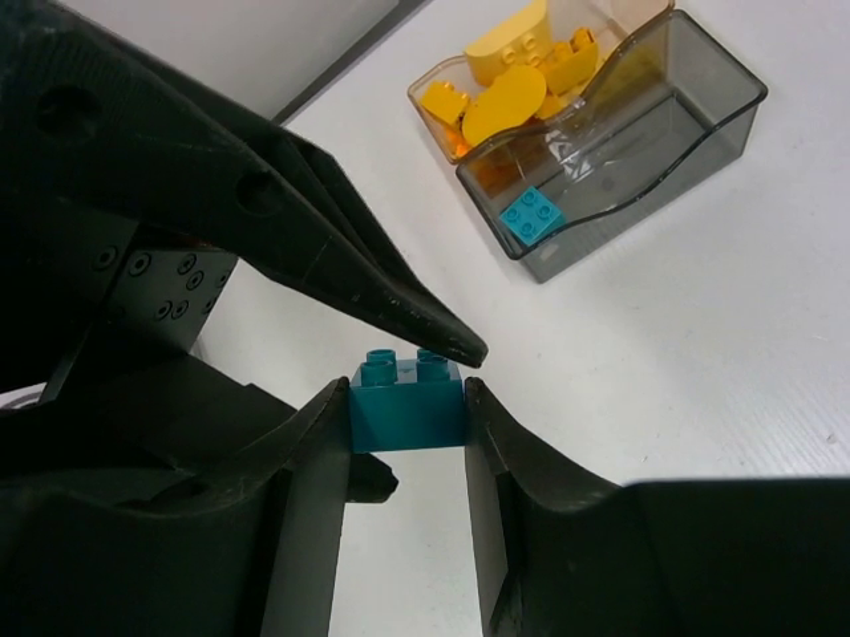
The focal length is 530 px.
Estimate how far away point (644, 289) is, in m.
0.334
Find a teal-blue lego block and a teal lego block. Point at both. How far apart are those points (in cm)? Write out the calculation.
Teal-blue lego block: at (533, 215), depth ≈ 35.4 cm
Teal lego block: at (405, 404), depth ≈ 14.1 cm
Offset in the image plane ≈ 12.2 cm
Depth offset = 35.4 - 14.1 = 21.3 cm
Total distance = √(offset in the image plane² + depth offset²) = √(12.2² + 21.3²) = 24.5 cm
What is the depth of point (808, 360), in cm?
28.8
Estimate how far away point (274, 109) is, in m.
0.597
